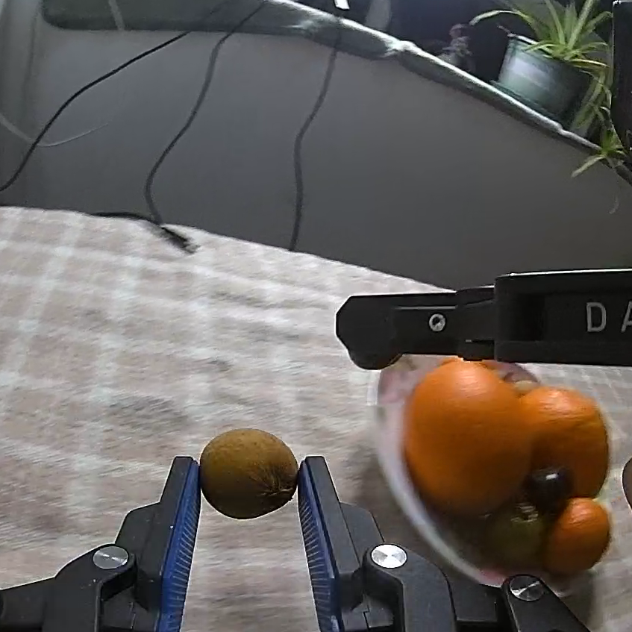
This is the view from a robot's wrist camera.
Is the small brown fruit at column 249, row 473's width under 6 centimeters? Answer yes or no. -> yes
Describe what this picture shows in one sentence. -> A robot gripper holds a brown kiwi-like fruit over a beige checked cloth, with a dish of oranges and other fruit to the right, another black robot arm part above the dish, and a potted plant in the background.
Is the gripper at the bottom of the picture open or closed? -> It is partly open, with its fingers closed around a brown fruit.
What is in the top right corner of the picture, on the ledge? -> A green potted plant
